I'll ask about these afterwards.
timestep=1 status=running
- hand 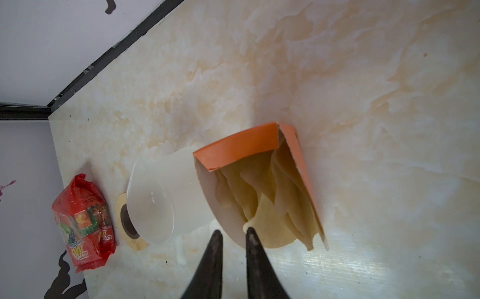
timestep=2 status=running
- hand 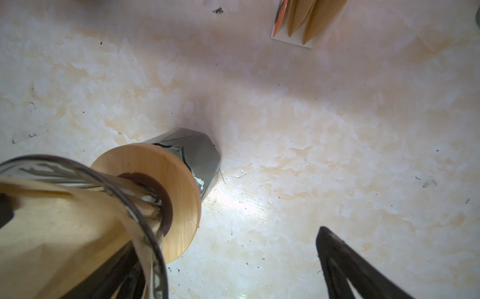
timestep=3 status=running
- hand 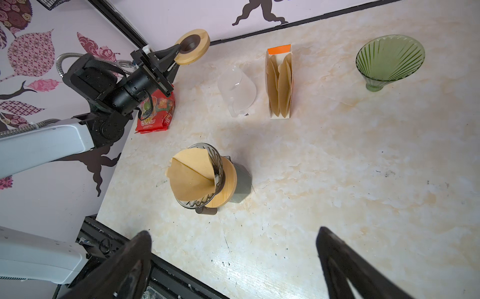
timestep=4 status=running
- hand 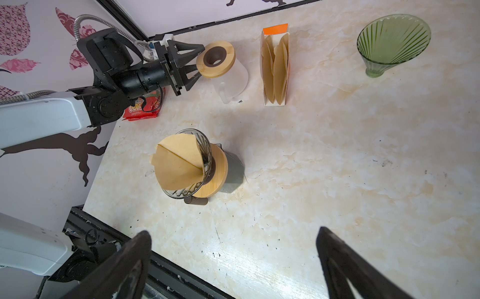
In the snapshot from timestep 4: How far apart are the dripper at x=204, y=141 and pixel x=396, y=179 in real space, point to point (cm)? 33.4 centimetres or so.
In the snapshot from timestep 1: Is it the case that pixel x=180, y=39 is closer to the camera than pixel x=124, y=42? yes
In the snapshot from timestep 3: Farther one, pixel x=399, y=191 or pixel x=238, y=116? It's pixel x=238, y=116.
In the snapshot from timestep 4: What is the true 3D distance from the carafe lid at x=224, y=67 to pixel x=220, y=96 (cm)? Around 8.9 centimetres.
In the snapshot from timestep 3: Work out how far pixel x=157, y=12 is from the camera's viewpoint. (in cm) It's 65.4 centimetres away.
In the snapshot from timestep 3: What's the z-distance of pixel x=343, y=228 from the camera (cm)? Around 31.6 centimetres.
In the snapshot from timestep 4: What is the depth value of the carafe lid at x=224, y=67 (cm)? That's 39.7 centimetres.
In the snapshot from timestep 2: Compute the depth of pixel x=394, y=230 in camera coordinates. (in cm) It's about 22.6 centimetres away.
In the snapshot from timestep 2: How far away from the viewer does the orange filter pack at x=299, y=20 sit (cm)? Its depth is about 17.9 centimetres.
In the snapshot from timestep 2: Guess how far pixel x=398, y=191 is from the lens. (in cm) Roughly 21.8 centimetres from the viewpoint.
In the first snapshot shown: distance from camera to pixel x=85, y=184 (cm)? Roughly 38.0 centimetres from the viewpoint.
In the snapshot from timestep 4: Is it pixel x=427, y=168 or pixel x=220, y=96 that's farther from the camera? pixel x=220, y=96
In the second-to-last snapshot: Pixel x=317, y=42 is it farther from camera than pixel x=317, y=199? yes
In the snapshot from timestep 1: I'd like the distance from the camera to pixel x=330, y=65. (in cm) That's 16.2 centimetres.
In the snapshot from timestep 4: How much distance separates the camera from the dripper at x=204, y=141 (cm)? Roughly 27.2 centimetres.
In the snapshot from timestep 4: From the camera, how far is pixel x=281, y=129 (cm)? Maybe 39.7 centimetres.
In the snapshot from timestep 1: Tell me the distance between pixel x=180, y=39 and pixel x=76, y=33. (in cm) That's roughly 22.3 centimetres.
